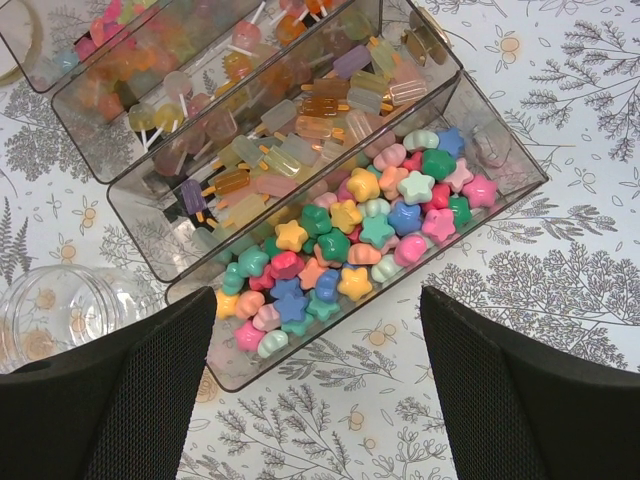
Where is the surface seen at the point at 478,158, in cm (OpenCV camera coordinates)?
(10.7, -5.8, 26.6)

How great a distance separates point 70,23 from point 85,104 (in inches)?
4.23

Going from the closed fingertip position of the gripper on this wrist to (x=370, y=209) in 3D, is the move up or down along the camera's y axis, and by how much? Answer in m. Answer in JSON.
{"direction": "up", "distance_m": 0.043}

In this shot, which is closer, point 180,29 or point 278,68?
point 278,68

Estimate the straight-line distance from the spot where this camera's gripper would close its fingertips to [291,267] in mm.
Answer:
119

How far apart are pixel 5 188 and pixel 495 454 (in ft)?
1.339

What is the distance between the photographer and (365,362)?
0.287 metres

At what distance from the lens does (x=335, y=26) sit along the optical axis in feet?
0.834

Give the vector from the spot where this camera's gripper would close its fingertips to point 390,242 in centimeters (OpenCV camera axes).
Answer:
(4.9, -2.0, 12.1)

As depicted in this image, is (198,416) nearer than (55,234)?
Yes

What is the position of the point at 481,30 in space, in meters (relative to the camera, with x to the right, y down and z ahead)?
(0.120, -0.160, 0.291)

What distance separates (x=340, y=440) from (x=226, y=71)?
0.294 metres

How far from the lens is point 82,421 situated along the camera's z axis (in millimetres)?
67

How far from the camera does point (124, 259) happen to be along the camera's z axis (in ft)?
1.036

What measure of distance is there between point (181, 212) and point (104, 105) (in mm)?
102

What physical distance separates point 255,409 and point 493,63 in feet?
1.027

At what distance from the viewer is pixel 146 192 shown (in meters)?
0.299

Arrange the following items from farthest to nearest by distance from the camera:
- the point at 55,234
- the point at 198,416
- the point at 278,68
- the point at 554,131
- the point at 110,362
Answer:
1. the point at 55,234
2. the point at 198,416
3. the point at 554,131
4. the point at 278,68
5. the point at 110,362

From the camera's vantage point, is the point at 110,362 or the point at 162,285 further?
the point at 162,285

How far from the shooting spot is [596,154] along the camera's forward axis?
0.902ft

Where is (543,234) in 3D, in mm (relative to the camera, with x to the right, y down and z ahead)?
(158, -7, 276)

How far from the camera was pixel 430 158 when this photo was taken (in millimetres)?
258

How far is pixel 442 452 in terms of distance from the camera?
0.276 m

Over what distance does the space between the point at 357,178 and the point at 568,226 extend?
0.154 metres

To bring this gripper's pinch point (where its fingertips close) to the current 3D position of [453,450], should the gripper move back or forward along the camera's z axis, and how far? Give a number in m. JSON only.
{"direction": "back", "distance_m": 0.037}

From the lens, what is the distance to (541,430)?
6.7cm

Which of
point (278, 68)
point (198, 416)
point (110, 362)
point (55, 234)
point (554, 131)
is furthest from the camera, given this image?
point (55, 234)
